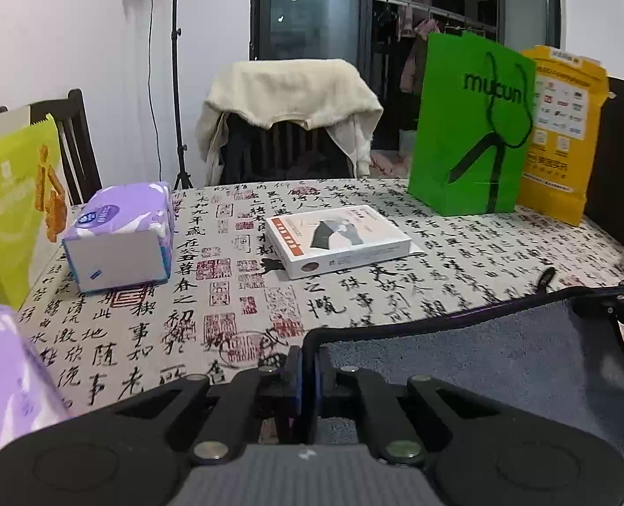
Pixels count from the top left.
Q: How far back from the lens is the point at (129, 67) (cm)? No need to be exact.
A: 110 cm
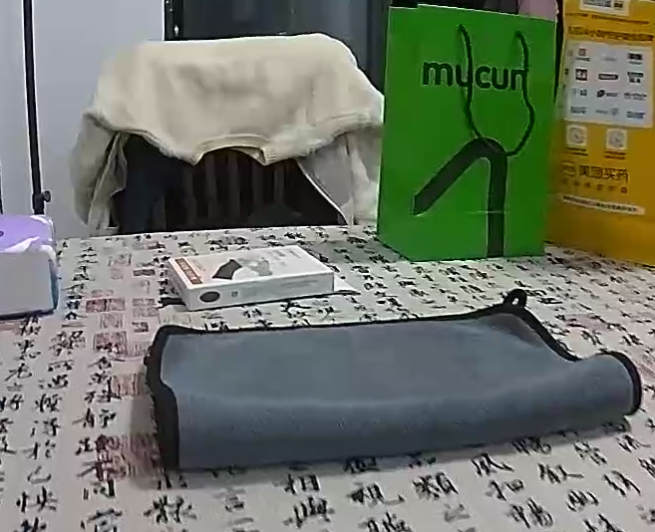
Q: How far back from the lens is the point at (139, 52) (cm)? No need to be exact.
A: 149 cm
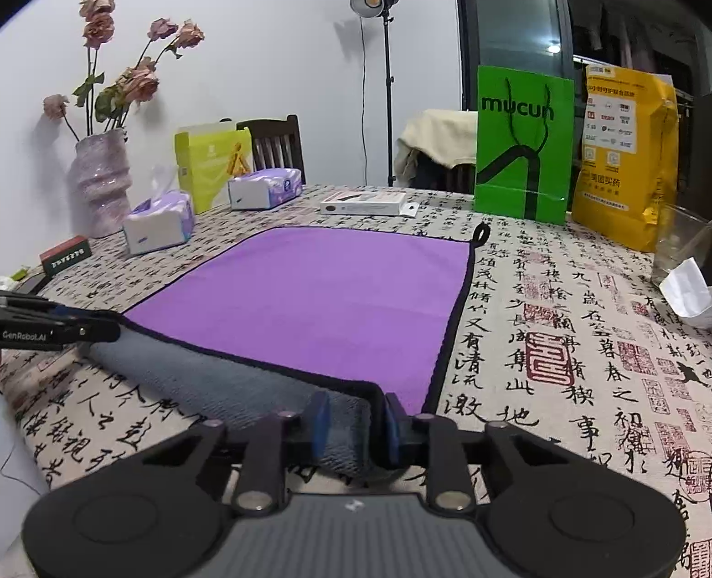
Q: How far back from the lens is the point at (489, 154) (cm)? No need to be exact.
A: 52 cm
